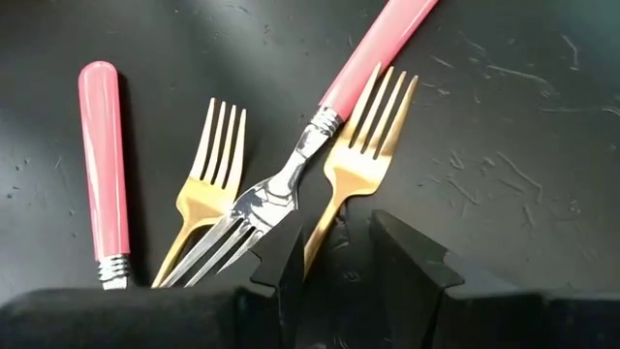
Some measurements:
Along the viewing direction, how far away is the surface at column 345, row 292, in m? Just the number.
0.120
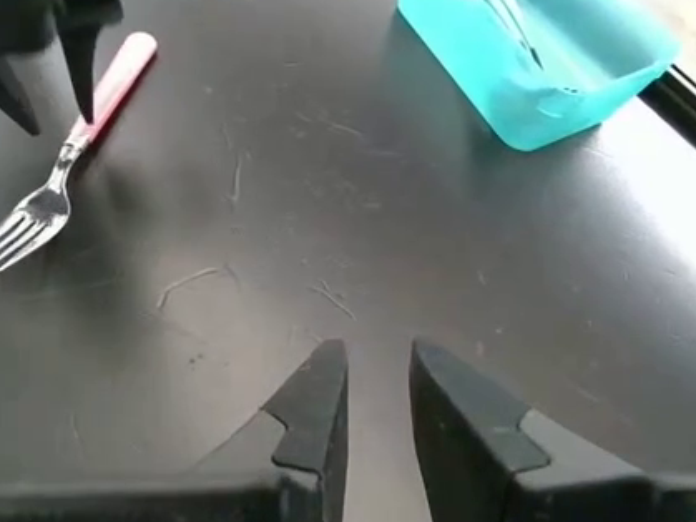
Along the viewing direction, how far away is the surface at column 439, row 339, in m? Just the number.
0.304
